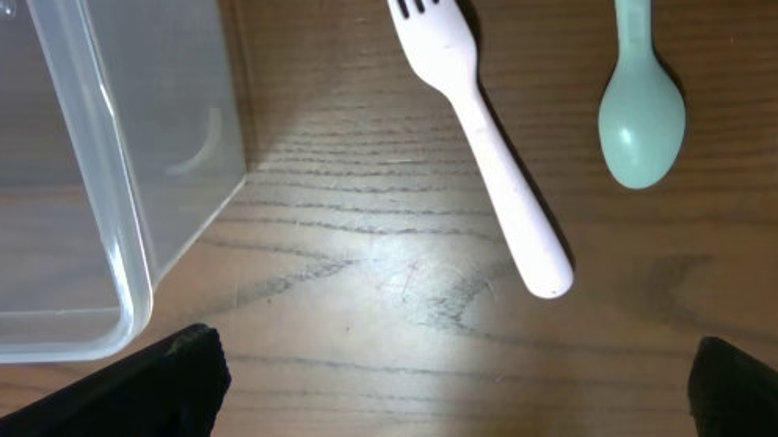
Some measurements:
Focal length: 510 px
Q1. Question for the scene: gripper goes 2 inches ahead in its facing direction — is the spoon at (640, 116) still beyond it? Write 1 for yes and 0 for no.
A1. 1

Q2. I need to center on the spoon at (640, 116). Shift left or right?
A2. right

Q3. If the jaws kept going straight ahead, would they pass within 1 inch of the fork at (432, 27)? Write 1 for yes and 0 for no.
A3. 0

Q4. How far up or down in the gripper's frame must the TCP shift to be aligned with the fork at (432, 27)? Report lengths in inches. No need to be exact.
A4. up: 2

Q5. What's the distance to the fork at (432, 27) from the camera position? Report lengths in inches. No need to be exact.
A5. 7

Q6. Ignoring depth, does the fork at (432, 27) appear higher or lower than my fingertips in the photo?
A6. higher

